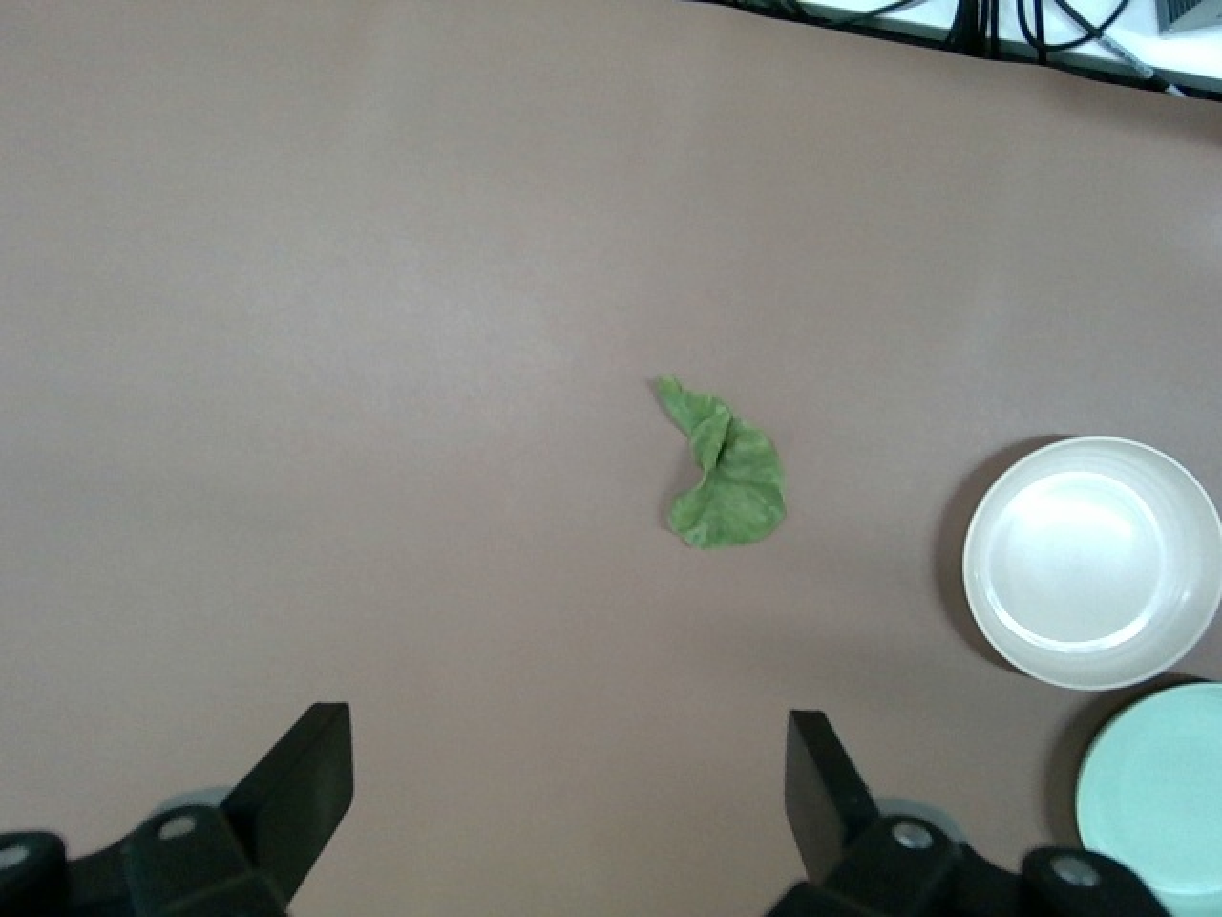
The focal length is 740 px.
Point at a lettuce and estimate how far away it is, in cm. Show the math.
Pixel: (726, 478)
Endpoints: (714, 396), (731, 544)
Apparent size = √((731 − 714)² + (544 − 396)²) = 149 px
Real size ≈ 12.0 cm
Depth = focal length × real size ÷ apparent size = 740 × 12.0 ÷ 149 = 59.6 cm
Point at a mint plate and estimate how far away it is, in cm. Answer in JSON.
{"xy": [1156, 803], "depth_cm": 59.1}
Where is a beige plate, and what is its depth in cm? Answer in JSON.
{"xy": [1093, 564], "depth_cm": 58.5}
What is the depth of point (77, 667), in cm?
62.9
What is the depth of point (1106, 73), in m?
0.58
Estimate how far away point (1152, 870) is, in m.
0.59
